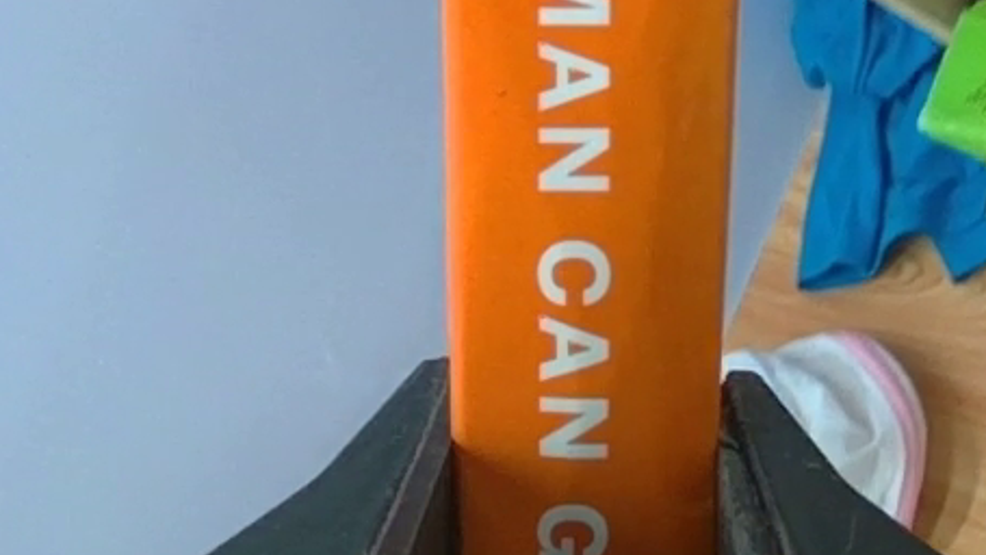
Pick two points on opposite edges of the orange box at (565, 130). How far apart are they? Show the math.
Real size: about 2.2 cm
Endpoints: (447, 130), (729, 130)
Size in the image = 729 - 447 = 282 px
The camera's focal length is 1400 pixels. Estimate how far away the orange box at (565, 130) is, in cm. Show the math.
Depth = focal length * real size / size in the image = 1400 * 2.2 / 282 = 10.9 cm
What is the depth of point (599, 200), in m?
0.111
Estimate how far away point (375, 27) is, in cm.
88.1
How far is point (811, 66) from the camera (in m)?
0.957
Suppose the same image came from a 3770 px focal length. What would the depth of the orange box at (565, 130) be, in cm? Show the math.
Depth = focal length * real size / size in the image = 3770 * 2.2 / 282 = 29.4 cm
